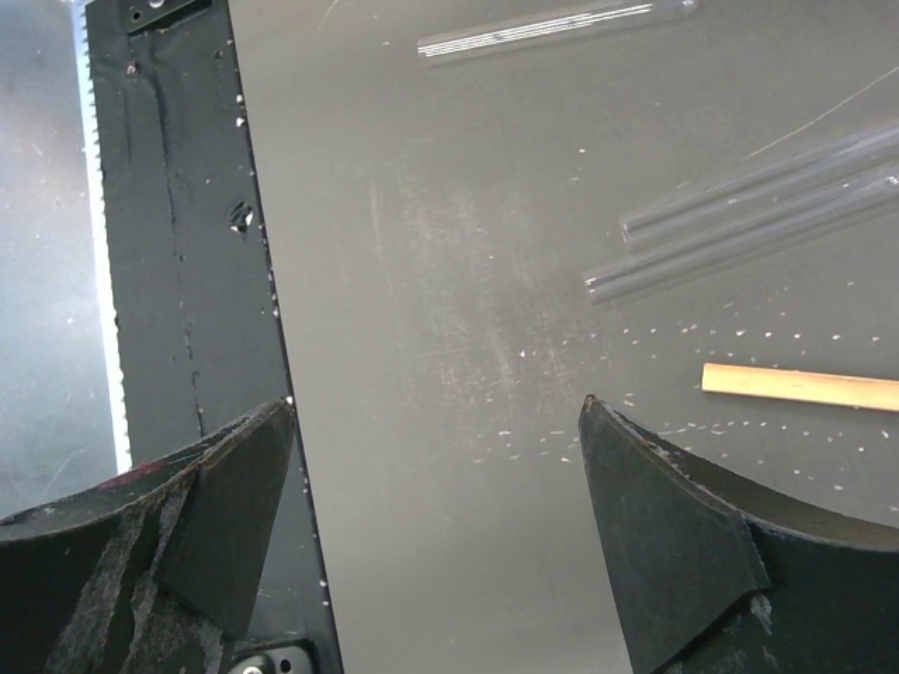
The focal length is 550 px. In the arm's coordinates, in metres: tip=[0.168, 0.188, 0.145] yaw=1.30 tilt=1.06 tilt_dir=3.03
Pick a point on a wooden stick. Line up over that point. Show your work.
Wooden stick: pixel (809, 386)
Where the gripper would land: (509, 424)
Gap right in the picture ≈ 0.132 m
Gap up in the picture ≈ 0.016 m
Picture right, in the arm's axes = (cos(yaw), sin(yaw)) = (cos(1.30), sin(1.30)) = (0.267, 0.964)
Picture up, in the arm's axes = (-sin(yaw), cos(yaw)) = (-0.964, 0.267)
Move = gap right × picture right + gap up × picture up = 0.132 × (0.267, 0.964) + 0.016 × (-0.964, 0.267) = (0.020, 0.132) m
Target = tip + move = (0.168, 0.188) + (0.020, 0.132) = (0.188, 0.320) m
Distance to move = √(0.020² + 0.132²) = 0.134 m
Lined up before the move (within 0.02 m)? 0.134 ≥ 0.02, so no
